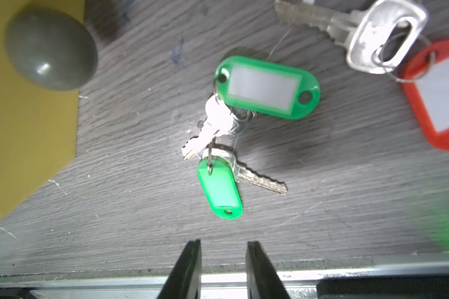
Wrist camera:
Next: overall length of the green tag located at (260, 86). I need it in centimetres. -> I'd say 4.8cm.
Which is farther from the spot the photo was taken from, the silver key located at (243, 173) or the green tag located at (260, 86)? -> I think the silver key.
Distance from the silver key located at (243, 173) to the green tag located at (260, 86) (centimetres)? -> roughly 5.2cm
